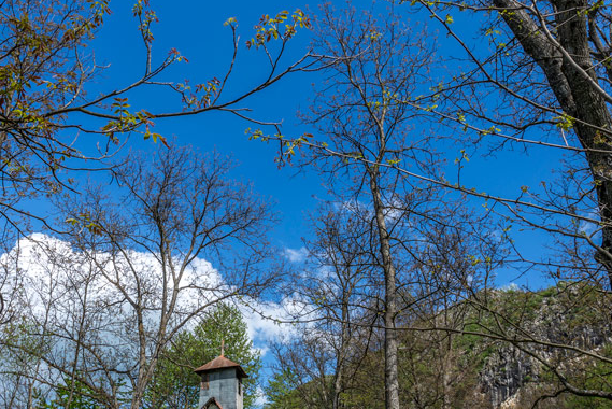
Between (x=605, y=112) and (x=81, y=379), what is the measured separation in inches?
681

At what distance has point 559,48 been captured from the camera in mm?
2628

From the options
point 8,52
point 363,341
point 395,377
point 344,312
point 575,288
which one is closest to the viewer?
point 8,52

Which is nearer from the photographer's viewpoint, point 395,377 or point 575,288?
point 575,288

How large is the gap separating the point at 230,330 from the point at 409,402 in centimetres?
1287

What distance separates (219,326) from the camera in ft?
98.9

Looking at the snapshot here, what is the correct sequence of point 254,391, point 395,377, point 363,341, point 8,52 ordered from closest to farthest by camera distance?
point 8,52 → point 395,377 → point 363,341 → point 254,391

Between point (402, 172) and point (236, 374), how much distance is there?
23.6 metres

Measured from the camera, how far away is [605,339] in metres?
10.9

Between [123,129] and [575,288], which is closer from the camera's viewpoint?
[123,129]

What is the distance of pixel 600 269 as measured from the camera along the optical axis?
154 inches

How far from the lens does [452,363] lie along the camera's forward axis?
1010 inches

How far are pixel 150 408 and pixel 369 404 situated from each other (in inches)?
491

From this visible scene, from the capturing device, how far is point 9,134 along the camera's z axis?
9.92ft

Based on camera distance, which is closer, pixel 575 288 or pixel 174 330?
pixel 575 288

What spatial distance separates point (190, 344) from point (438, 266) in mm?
30527

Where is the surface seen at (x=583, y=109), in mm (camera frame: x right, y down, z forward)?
(2942, -1003, 5739)

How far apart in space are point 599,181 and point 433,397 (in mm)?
24074

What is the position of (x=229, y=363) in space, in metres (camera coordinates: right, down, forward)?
(-4.09, 8.30, 24.21)

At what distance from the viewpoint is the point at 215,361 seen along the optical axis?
24613 millimetres

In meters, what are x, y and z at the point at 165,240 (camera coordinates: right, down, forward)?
(-5.87, 1.51, 19.05)

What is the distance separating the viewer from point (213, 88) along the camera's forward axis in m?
3.36

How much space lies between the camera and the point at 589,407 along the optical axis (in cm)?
2192
